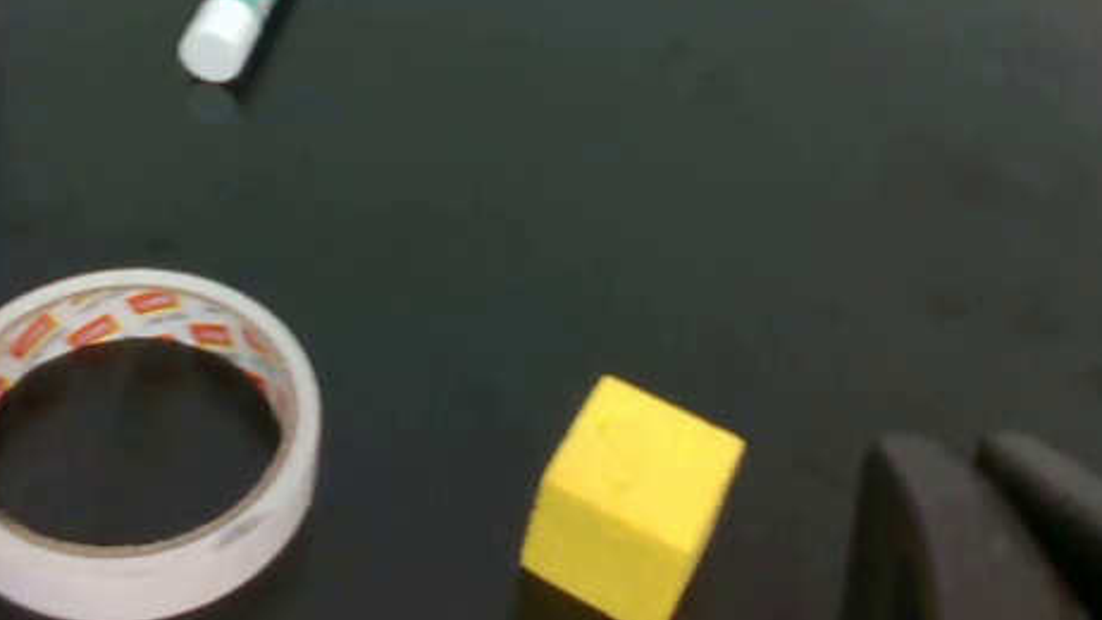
Which would need a smaller patch of clear table to be put down, the yellow cube at 638,475 or the tape roll?
(A) the yellow cube (B) the tape roll
Answer: A
After turning the printed photo 360 degrees, which side of the yellow cube at 638,475 is the tape roll on, left or right?
(A) right (B) left
Answer: B
If a curtain were drawn across the photo starting from the left edge, would the tape roll be hidden before the centre is?
(A) yes (B) no
Answer: A
Is this statement true or false: the yellow cube at 638,475 is larger than the tape roll in real life?
(A) true (B) false
Answer: B
After mirroring the image left-to-right, which would appear higher, the yellow cube at 638,475 or the tape roll?
(A) the yellow cube (B) the tape roll
Answer: A
